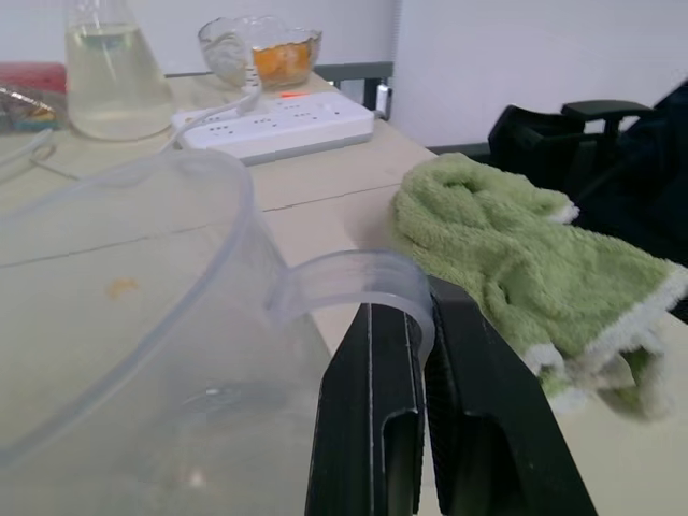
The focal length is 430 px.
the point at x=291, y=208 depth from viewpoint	33 cm.
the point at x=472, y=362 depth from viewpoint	6 cm.
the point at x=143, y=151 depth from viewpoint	40 cm.
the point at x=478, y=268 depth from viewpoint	23 cm.
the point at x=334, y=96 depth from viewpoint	46 cm.
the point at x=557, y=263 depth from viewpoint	22 cm.
